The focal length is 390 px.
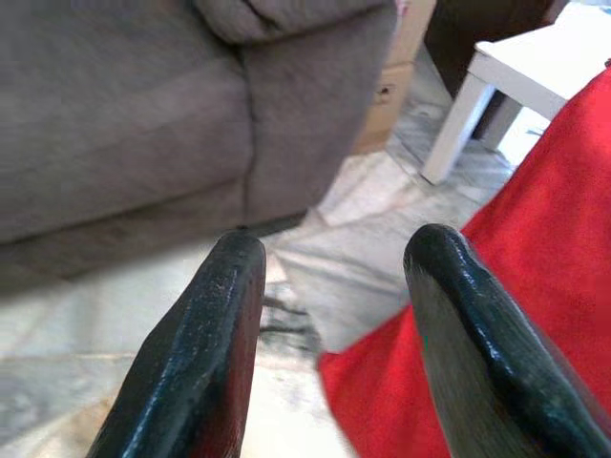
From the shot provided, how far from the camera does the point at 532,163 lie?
0.45 meters

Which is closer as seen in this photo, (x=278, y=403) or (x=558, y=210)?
(x=558, y=210)

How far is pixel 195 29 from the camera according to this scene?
458mm

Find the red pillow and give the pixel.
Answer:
(516,276)

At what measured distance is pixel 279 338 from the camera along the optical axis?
2.313 ft

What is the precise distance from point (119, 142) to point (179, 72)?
0.11 meters

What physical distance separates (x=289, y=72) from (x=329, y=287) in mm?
434

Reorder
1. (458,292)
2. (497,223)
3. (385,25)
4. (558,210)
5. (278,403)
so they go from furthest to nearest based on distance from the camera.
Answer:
(278,403) > (385,25) > (497,223) > (558,210) > (458,292)

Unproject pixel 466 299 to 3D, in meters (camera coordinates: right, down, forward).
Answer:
(0.028, 0.012, 0.068)

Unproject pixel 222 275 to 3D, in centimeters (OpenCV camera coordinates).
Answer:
(-1.7, 0.9, 7.4)

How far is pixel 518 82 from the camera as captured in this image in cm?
74.0

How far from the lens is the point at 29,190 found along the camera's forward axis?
433 mm

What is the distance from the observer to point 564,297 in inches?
14.84

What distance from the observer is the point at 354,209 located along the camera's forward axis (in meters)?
0.92

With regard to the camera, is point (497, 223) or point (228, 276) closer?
point (228, 276)

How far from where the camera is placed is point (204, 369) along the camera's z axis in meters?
0.06

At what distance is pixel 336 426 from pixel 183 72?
0.57 m

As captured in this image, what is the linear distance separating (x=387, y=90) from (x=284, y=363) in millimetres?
654
